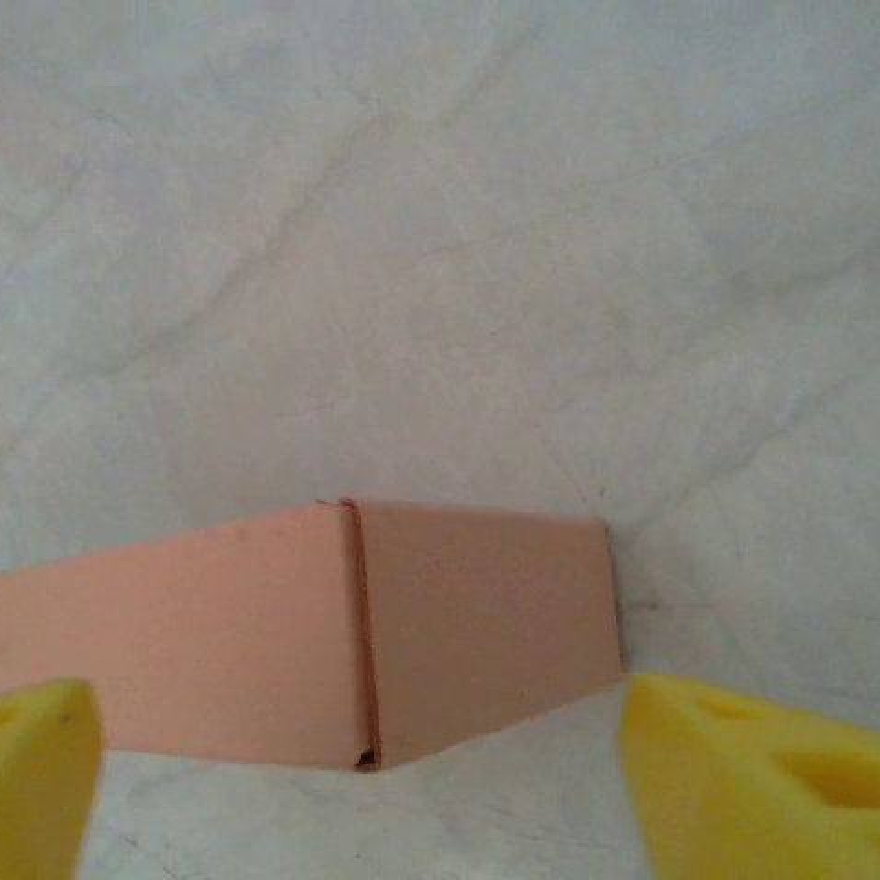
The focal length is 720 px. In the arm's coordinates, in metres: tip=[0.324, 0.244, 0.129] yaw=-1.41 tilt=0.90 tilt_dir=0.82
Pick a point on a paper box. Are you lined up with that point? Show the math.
Paper box: pixel (351, 633)
Spot straight below the gripper: (516, 678)
Error right in the picture ≈ -0.009 m
Error up in the picture ≈ 0.009 m
Picture right, in the arm's axes = (cos(yaw), sin(yaw)) = (cos(-1.41), sin(-1.41)) = (0.160, -0.987)
Picture up, in the arm's axes = (-sin(yaw), cos(yaw)) = (0.987, 0.160)
Move = error right * picture right + error up * picture up = -0.009 * (0.160, -0.987) + 0.009 * (0.987, 0.160) = (0.007, 0.010) m
New position = tip + move = (0.324, 0.244) + (0.007, 0.010) = (0.331, 0.254) m
Distance to move = sqrt(0.007^2 + 0.010^2) = 0.012 m
Lined up (within 0.02 m)? 0.012 < 0.02, so yes
